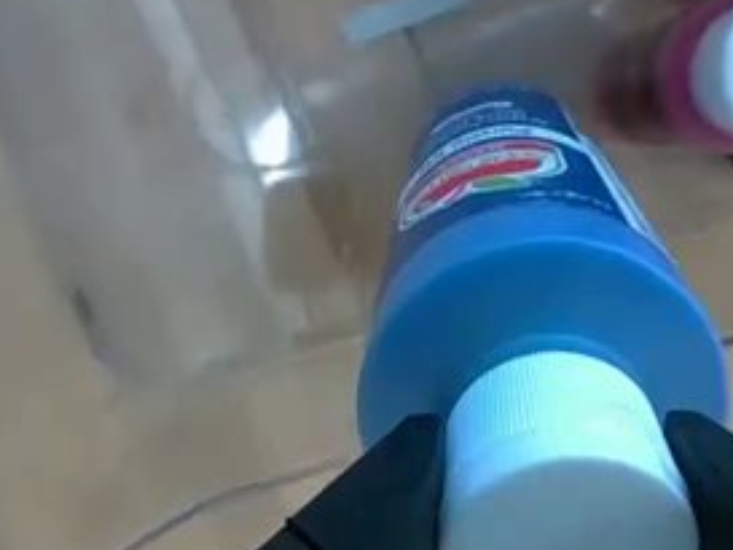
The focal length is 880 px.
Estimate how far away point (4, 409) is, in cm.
26.7
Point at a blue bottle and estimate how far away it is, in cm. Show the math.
Position in the image: (543, 339)
Edge pixels: (371, 336), (726, 409)
Span in the image = sqrt((726 - 371)^2 + (409 - 336)^2) = 362 px
Physical span ≈ 4.7 cm
Distance from the camera = focal length * physical span / span in the image = 880 * 4.7 / 362 = 11.4 cm
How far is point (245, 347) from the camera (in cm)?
26.8
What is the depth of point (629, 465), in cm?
8.4
